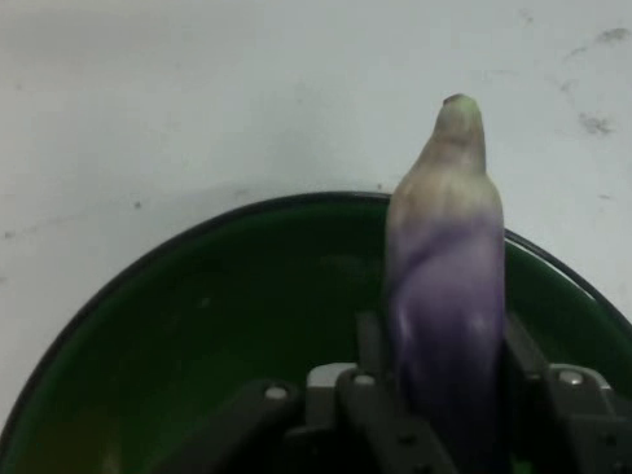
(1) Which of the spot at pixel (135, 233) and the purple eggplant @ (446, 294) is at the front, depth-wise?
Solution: the purple eggplant @ (446, 294)
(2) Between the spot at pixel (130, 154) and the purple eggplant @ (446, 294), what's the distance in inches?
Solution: 6.8 in
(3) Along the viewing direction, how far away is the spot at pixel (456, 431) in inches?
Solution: 6.0 in
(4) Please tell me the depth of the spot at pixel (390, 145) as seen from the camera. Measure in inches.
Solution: 11.5 in
